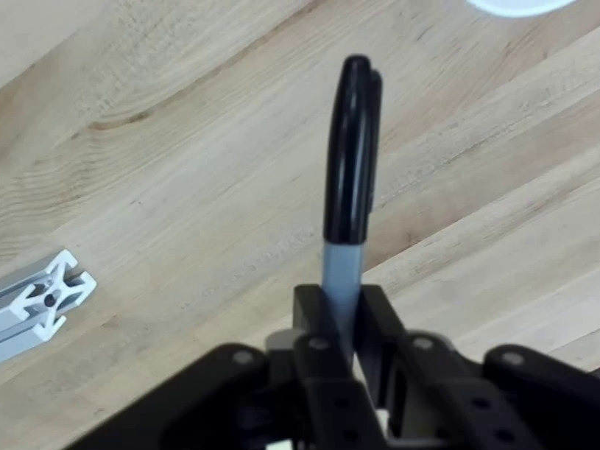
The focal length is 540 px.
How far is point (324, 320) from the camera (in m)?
0.142
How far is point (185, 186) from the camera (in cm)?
34.8
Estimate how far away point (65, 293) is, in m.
0.367
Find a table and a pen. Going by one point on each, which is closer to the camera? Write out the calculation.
Table: at (211, 185), depth ≈ 35.0 cm
Pen: at (345, 206), depth ≈ 15.3 cm
Compare the depths: 15.3 < 35.0
Answer: pen
